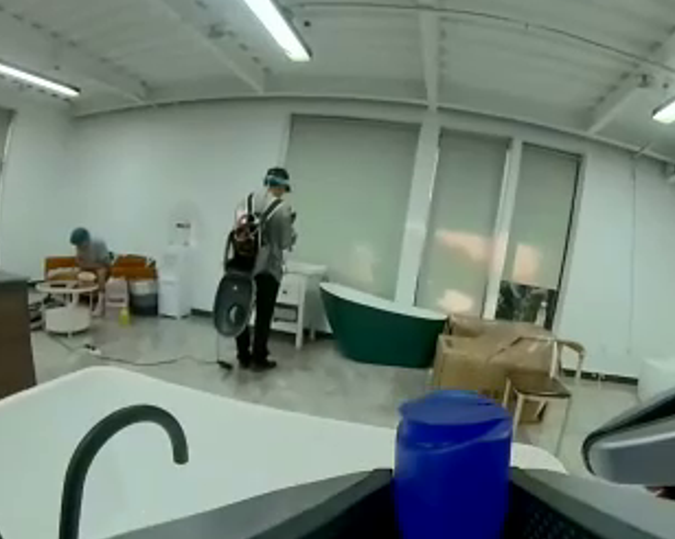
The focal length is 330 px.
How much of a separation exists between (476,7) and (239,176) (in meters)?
3.033

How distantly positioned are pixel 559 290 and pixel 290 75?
12.691ft

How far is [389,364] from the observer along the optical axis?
3.038 meters

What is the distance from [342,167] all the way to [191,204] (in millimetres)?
1944

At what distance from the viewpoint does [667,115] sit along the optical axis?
5.413ft

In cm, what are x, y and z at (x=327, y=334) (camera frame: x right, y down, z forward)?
(-12.5, 72.2, 375.5)

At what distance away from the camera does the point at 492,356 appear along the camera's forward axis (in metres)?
1.994

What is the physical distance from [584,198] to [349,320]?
2802mm

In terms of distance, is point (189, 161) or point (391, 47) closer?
point (391, 47)

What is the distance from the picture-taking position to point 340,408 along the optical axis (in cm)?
218.2

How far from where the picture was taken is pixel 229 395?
225.8 centimetres

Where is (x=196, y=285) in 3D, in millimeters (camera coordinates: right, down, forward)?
(-1766, 182, 4238)

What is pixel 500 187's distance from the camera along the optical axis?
3.282m

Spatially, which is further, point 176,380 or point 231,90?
point 231,90

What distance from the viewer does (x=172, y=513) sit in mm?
904

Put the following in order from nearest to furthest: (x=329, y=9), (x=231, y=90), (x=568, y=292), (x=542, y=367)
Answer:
1. (x=542, y=367)
2. (x=329, y=9)
3. (x=568, y=292)
4. (x=231, y=90)

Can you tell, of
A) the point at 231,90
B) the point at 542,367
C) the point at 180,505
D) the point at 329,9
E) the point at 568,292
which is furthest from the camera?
the point at 231,90

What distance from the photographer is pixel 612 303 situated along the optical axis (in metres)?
2.743

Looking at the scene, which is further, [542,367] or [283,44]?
[283,44]

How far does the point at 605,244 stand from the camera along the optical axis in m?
2.778

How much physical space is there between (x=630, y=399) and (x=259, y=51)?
5.188 m

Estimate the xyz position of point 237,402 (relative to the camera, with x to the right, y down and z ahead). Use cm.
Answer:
(-30.3, 37.4, 94.7)

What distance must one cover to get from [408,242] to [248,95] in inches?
100.12
